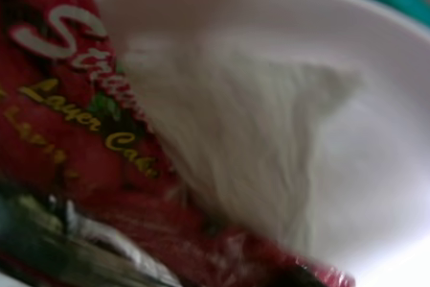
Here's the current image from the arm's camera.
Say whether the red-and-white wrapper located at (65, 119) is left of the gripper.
Yes.

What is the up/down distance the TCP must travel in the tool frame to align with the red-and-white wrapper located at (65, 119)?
Up by 0.046 m.

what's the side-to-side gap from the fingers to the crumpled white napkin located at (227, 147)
Right by 0.006 m.

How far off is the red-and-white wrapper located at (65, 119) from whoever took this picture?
About 0.088 m.

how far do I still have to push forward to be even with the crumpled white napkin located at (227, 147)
About 0.015 m.

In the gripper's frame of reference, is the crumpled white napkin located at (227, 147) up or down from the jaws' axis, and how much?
Up by 0.037 m.

